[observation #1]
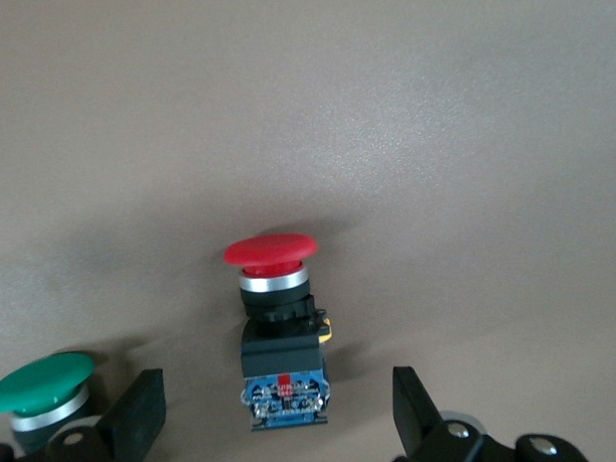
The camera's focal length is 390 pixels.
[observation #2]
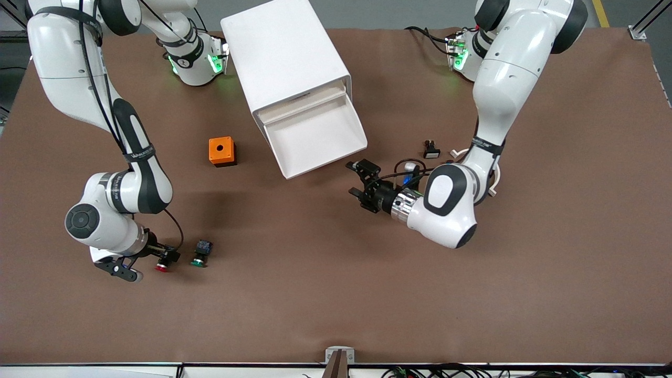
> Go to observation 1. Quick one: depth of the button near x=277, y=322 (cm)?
17.0
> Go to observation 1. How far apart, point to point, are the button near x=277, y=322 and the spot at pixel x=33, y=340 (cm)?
12.3
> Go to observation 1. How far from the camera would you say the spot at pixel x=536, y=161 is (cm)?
18.6
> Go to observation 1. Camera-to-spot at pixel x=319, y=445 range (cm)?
19.6
